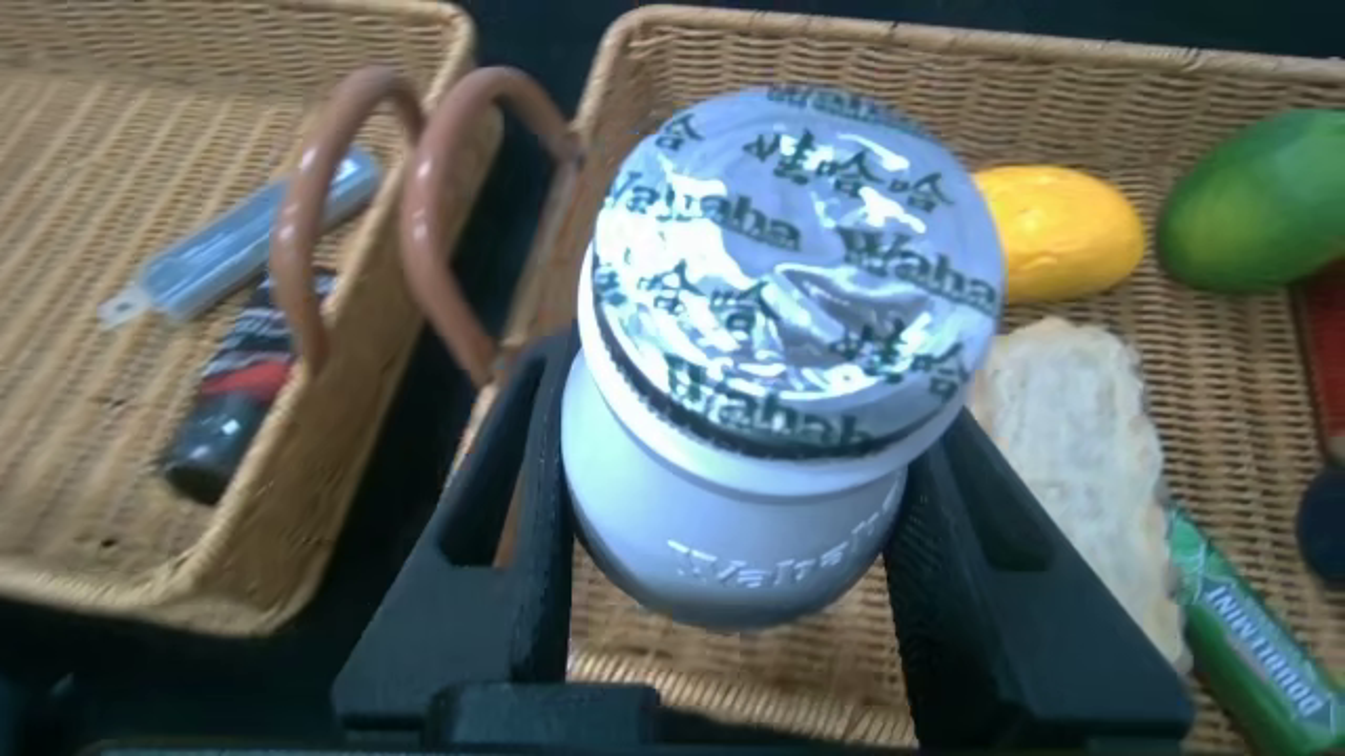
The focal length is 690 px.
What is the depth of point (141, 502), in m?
0.280
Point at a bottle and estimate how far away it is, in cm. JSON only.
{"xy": [791, 276], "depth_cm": 6.0}
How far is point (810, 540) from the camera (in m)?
0.076
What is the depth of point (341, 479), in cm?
28.1
